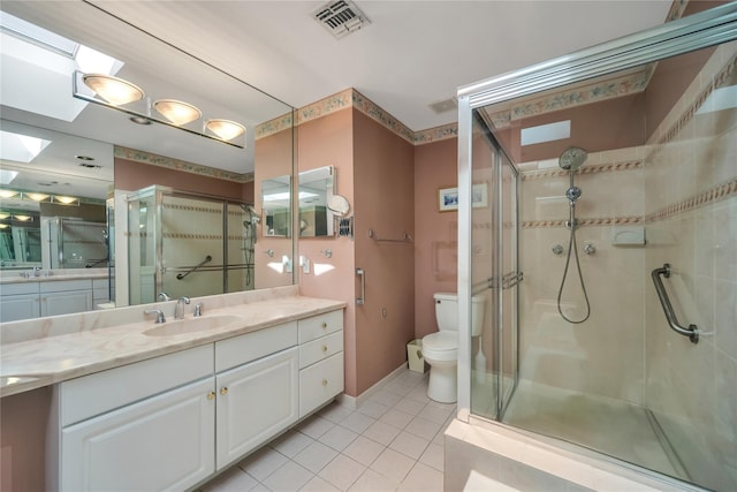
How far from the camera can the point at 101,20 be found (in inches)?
55.4

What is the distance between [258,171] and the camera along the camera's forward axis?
2.29 meters

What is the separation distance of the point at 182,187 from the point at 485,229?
6.29ft

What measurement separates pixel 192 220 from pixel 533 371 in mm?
2759

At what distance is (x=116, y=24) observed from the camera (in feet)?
4.74

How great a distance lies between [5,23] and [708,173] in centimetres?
312

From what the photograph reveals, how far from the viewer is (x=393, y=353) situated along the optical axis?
2.60m

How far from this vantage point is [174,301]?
5.50 ft

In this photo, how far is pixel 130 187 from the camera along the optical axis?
159 cm

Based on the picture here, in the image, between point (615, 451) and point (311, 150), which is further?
point (311, 150)

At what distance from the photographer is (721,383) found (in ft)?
3.43

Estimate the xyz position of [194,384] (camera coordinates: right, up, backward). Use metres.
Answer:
(-0.80, -0.63, -1.27)

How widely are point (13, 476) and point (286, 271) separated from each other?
64.3 inches

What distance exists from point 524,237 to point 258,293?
7.07 ft

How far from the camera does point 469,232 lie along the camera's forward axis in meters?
1.26

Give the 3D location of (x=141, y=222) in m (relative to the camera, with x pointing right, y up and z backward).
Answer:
(-1.34, 0.14, -1.63)

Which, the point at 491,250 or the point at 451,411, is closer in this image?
the point at 491,250

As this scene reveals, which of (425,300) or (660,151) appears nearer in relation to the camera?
(660,151)

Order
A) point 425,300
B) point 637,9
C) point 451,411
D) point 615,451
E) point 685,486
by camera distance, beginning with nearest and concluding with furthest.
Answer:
1. point 685,486
2. point 615,451
3. point 637,9
4. point 451,411
5. point 425,300

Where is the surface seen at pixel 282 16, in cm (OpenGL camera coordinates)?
(-45, 119, -144)

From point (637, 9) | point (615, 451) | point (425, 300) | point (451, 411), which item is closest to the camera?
point (615, 451)

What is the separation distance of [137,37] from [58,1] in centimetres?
29

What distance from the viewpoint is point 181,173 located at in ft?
5.94
